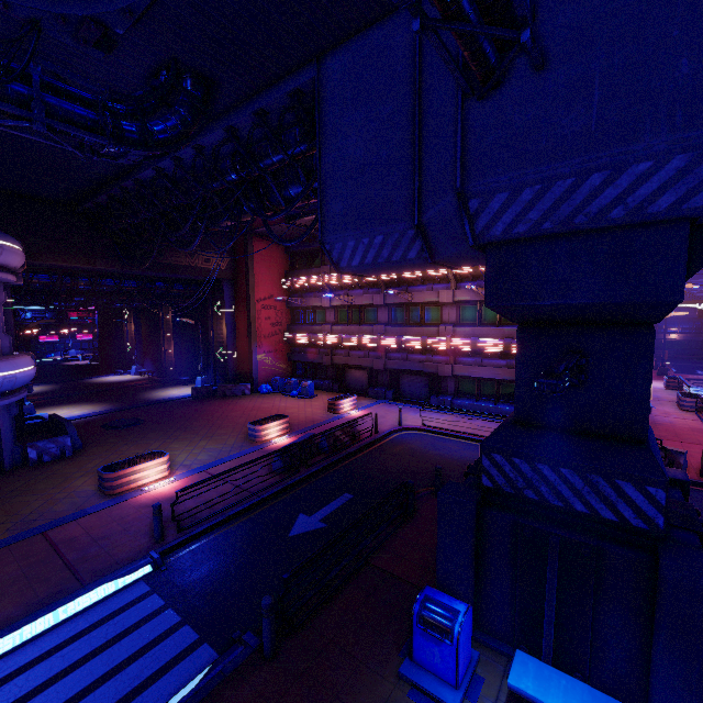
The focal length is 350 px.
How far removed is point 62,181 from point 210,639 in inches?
797

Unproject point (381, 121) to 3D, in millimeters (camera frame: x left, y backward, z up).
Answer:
(-692, -8055, 5273)

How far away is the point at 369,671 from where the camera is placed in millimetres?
6082

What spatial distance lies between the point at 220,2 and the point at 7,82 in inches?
172

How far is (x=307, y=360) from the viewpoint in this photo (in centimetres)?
3011

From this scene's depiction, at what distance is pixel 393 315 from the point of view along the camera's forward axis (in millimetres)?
25484

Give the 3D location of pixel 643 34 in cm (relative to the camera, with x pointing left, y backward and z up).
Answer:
(-355, -427, 385)

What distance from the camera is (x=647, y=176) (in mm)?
4562

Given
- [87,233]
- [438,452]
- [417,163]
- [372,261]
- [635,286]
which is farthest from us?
[87,233]

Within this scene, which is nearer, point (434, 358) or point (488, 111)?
point (488, 111)

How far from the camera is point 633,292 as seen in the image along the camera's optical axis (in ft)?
17.1

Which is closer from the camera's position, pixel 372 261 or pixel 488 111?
pixel 488 111

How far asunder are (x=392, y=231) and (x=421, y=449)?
11508 mm

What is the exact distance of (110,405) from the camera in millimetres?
25000

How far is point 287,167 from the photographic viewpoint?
1276 cm

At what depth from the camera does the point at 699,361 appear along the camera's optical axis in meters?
45.1

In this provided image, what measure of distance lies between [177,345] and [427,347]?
975 inches

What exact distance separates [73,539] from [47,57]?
12700 millimetres

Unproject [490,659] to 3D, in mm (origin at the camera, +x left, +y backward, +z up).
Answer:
(-2478, -6270, -5496)

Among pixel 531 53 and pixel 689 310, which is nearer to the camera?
pixel 531 53

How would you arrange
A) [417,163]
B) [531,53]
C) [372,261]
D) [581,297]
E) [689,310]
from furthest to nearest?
[689,310]
[372,261]
[417,163]
[581,297]
[531,53]

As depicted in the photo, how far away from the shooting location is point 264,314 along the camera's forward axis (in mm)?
29047

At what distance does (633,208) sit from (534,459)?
420 centimetres
